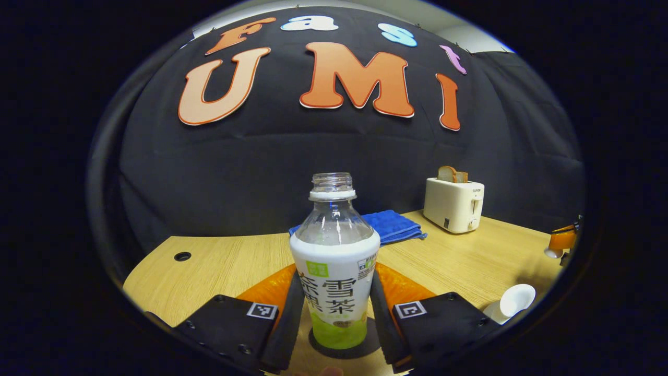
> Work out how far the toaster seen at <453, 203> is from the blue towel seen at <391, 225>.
The distance is about 7.7 inches.
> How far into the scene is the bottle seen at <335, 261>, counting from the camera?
Roughly 3.4 inches.
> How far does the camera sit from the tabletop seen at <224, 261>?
Its depth is about 10.5 inches.
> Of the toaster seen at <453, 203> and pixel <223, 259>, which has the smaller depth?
Pixel <223, 259>, by the look of it.
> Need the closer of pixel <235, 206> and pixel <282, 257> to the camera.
It's pixel <282, 257>.
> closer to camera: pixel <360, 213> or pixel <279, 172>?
Pixel <279, 172> is closer to the camera.
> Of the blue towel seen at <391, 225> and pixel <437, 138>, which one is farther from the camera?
Pixel <437, 138> is further.
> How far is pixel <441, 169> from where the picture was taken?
19.3 inches, roughly.
